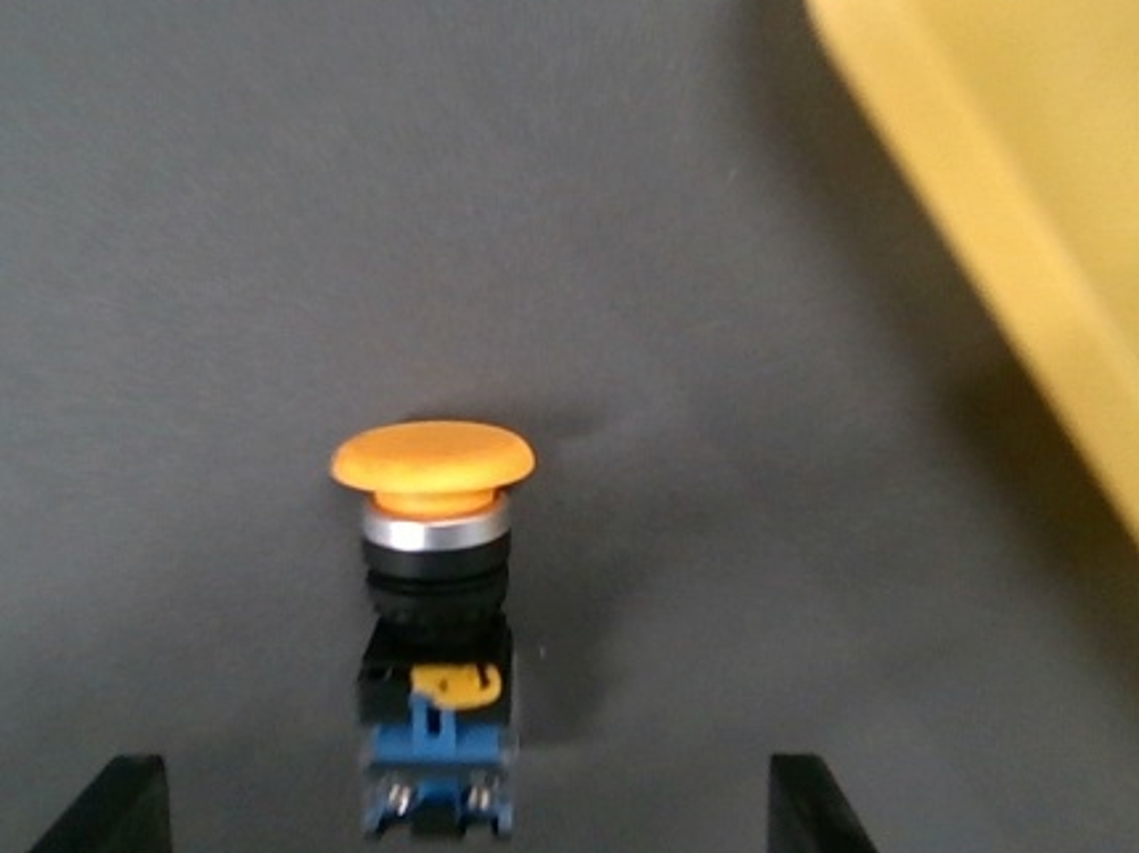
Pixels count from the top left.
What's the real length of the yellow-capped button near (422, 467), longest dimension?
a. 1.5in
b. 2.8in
a.
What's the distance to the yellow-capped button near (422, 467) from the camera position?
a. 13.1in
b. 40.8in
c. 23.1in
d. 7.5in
d.
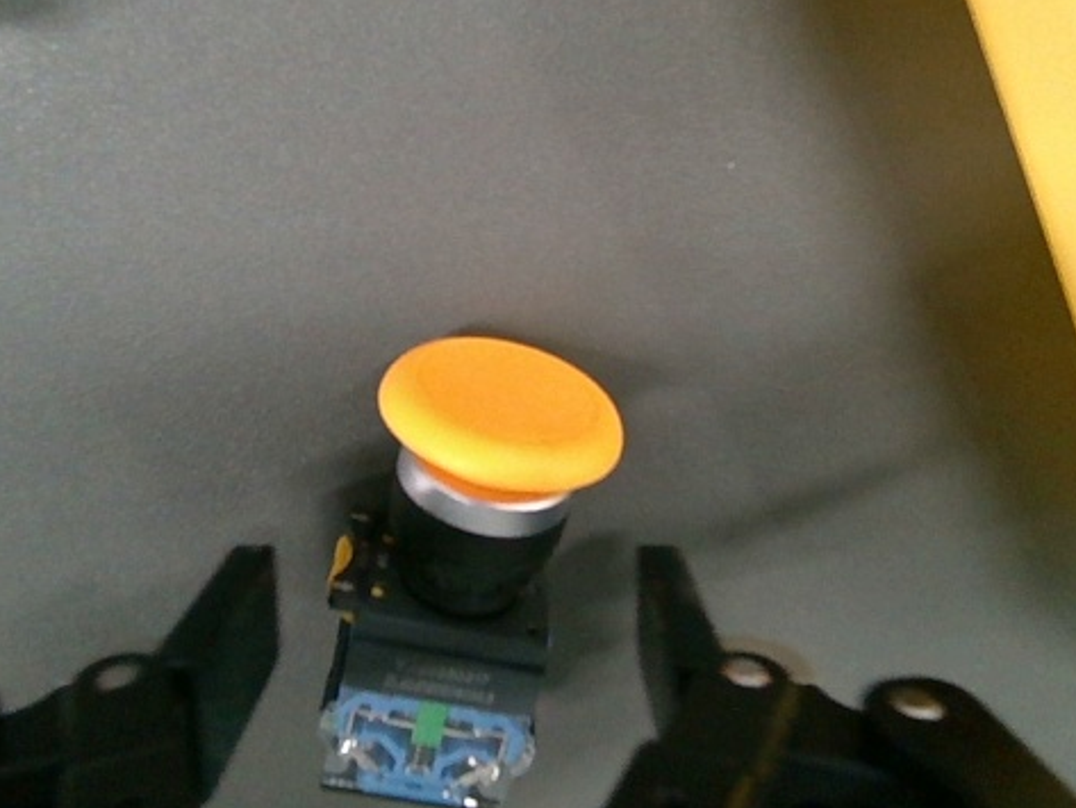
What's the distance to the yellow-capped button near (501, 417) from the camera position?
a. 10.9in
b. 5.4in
b.
